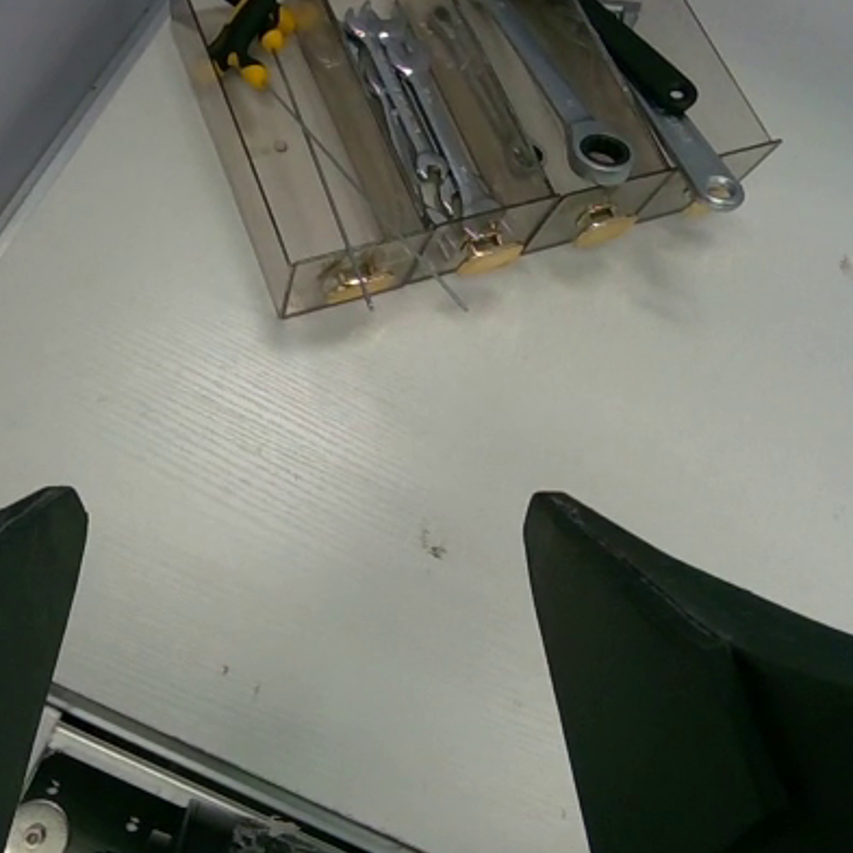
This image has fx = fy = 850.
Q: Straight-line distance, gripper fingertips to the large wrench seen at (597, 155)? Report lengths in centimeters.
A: 40.0 centimetres.
